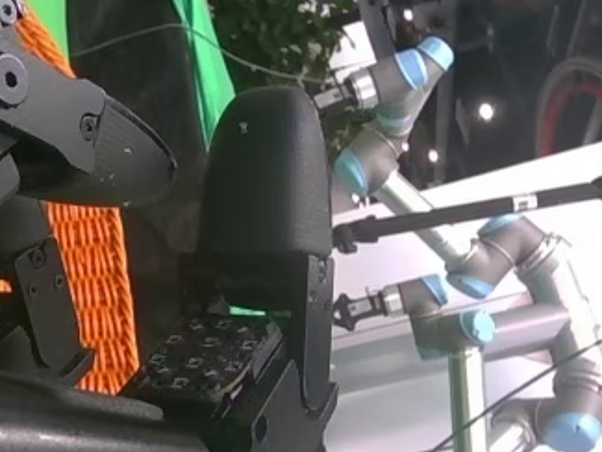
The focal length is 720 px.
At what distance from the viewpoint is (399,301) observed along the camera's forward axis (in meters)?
1.584

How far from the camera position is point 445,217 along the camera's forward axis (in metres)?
0.960

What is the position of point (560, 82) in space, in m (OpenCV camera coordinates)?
(1.879, -1.042, 5.604)

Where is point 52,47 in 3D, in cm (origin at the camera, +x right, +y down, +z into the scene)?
(-16.4, -11.8, 47.0)

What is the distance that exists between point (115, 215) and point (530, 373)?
1517 mm

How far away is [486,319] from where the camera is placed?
1.510 m

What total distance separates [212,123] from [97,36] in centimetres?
23.5

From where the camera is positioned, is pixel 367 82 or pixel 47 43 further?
pixel 367 82

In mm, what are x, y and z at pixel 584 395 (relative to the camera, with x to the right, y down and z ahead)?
(626, 379, 1656)

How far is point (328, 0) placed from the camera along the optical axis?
477.9 cm

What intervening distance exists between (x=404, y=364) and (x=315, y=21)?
3277 millimetres

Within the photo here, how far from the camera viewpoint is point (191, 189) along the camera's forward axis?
103.7 centimetres

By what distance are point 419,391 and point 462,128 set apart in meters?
4.144

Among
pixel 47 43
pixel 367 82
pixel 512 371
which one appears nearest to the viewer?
pixel 47 43

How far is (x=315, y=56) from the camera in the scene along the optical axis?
4668mm

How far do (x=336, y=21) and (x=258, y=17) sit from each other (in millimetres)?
534

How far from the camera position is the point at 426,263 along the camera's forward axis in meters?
2.148

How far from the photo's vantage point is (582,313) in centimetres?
177.5

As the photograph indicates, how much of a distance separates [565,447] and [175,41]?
1218 millimetres

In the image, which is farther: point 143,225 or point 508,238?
point 508,238

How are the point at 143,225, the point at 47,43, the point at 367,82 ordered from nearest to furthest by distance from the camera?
the point at 47,43 < the point at 143,225 < the point at 367,82

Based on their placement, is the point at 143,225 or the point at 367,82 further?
the point at 367,82

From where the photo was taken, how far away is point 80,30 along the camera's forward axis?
1.176 m
